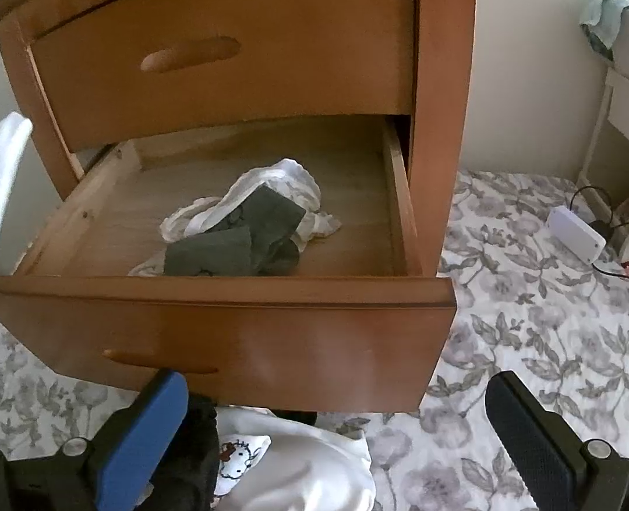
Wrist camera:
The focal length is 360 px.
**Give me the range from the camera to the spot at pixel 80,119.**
30.8 centimeters

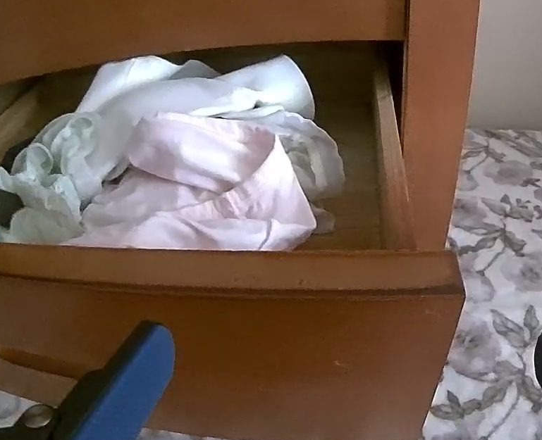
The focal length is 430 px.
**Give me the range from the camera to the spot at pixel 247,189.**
21.9 centimeters

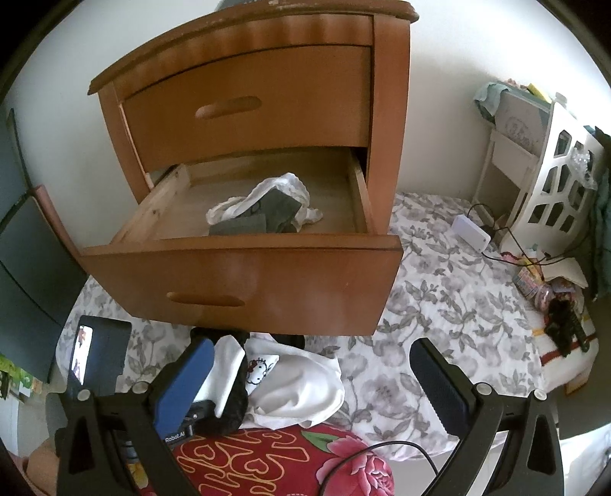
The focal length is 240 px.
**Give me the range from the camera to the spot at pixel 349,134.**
27.7 centimeters

